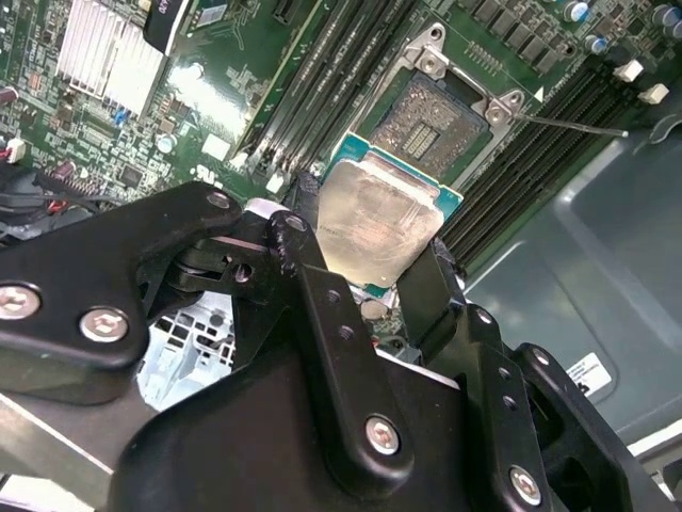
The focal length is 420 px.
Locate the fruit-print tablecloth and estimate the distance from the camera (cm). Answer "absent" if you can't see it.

absent

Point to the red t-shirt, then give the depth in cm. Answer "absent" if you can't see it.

absent

